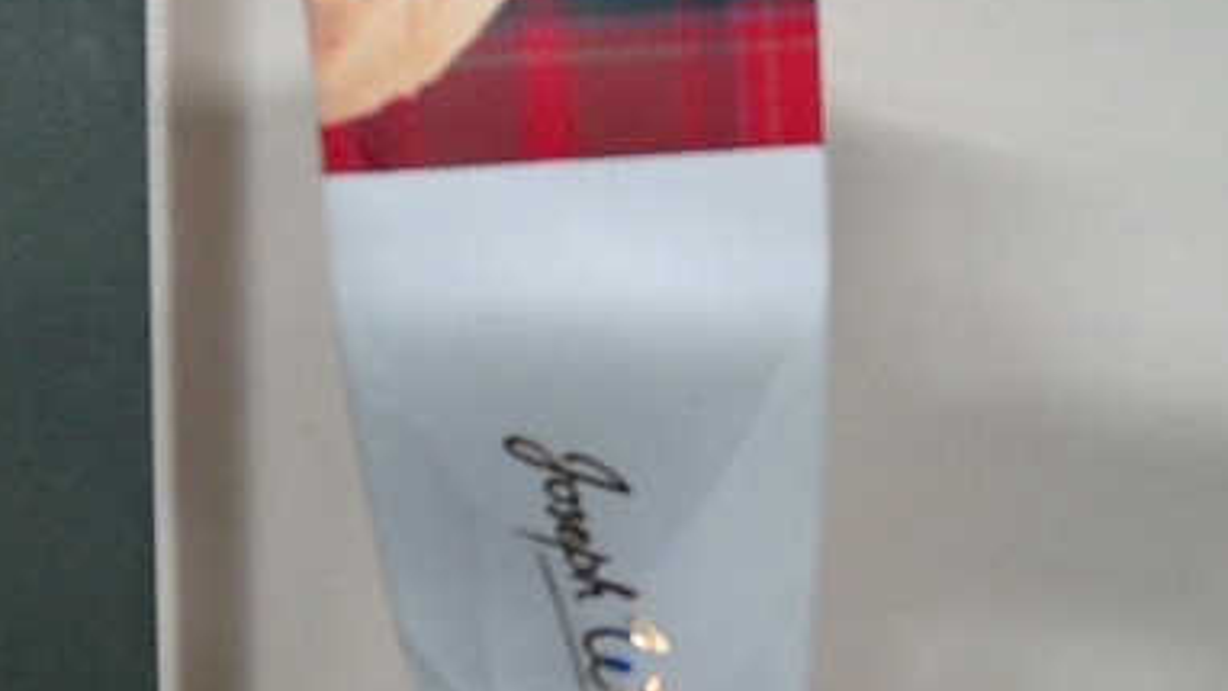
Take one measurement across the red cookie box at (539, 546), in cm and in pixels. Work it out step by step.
Actual span ≈ 3.5 cm
Edges: (377, 556), (817, 530)
Apparent span = √((817 − 377)² + (556 − 530)²) = 441 px
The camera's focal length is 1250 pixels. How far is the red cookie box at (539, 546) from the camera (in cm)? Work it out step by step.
Distance from the camera = focal length × actual span ÷ apparent span = 1250 × 3.5 ÷ 441 = 9.9 cm
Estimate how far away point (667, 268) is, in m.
0.095
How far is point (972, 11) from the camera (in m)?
0.175
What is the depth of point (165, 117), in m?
0.163
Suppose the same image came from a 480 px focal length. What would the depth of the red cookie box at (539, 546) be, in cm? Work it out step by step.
Distance from the camera = focal length × actual span ÷ apparent span = 480 × 3.5 ÷ 441 = 3.8 cm
